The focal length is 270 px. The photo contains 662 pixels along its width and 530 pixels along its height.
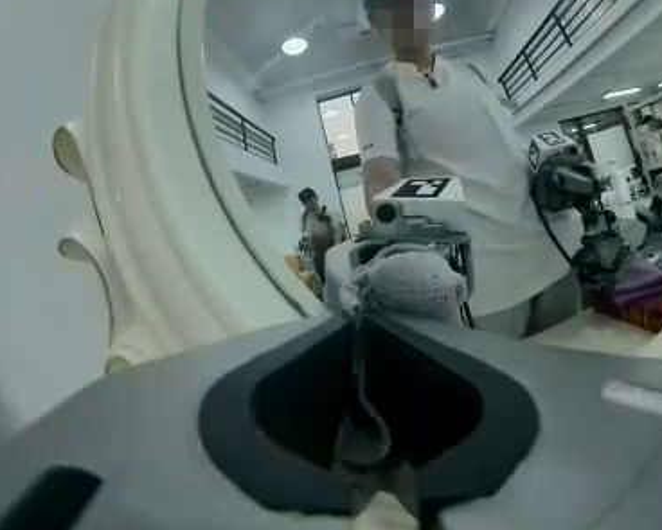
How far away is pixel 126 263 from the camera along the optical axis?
0.353ft

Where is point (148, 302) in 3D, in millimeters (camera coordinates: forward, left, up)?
(108, 77, -20)

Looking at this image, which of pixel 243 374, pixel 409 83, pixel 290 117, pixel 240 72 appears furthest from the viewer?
pixel 290 117

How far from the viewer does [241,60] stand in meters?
4.263

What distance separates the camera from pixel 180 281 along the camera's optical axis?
10.6 cm

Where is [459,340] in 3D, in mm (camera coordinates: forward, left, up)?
(84, -40, -26)

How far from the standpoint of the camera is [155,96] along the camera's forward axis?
0.107 metres

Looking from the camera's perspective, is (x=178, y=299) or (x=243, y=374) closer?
(x=243, y=374)

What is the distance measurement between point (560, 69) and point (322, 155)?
4934 mm

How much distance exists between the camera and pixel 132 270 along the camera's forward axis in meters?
0.107

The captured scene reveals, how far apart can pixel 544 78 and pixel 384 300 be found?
580.7 centimetres

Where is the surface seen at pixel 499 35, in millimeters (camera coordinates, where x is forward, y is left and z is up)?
(3876, -3778, 4835)

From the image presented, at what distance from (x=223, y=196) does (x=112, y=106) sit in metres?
0.076

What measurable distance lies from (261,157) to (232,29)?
2493 millimetres

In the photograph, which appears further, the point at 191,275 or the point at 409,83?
the point at 409,83

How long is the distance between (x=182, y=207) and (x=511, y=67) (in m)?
6.750

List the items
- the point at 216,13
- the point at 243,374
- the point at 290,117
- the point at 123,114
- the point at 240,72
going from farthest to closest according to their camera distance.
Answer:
the point at 290,117 > the point at 240,72 > the point at 216,13 > the point at 123,114 > the point at 243,374

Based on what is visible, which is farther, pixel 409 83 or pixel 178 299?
pixel 409 83

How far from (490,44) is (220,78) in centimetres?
610.9

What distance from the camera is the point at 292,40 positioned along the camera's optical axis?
388.0cm

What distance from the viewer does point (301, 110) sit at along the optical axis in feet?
17.909

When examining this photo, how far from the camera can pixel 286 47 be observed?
13.283 ft

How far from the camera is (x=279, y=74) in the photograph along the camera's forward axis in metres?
4.912
